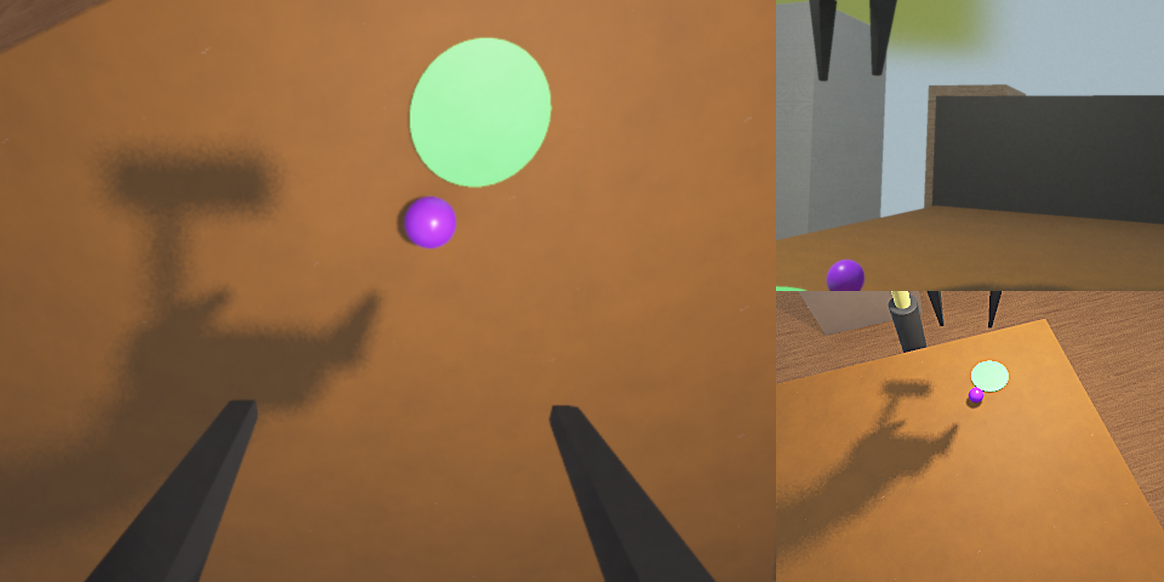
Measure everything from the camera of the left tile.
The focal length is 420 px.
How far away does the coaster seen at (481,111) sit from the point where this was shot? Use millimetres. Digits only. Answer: 292
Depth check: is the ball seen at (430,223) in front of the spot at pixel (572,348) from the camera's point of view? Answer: yep
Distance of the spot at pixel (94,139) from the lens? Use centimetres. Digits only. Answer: 31.4
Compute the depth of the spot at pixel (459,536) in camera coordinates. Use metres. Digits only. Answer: 0.561
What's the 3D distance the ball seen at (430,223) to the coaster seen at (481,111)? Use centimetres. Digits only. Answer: 8.8
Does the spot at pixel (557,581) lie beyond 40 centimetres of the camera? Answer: yep
